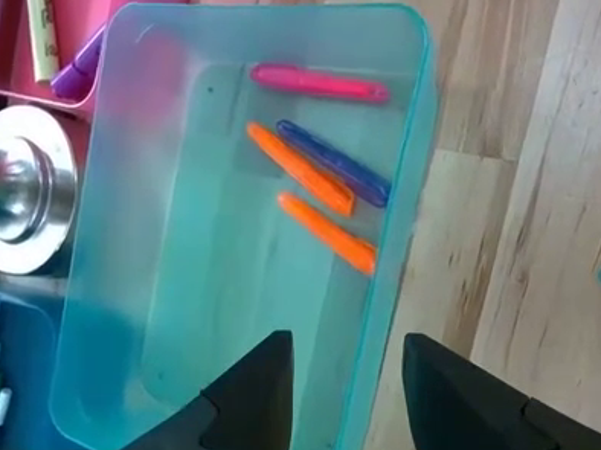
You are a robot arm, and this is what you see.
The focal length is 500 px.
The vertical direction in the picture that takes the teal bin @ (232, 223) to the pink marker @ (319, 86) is up.
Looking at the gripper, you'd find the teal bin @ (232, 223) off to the left in this shot.
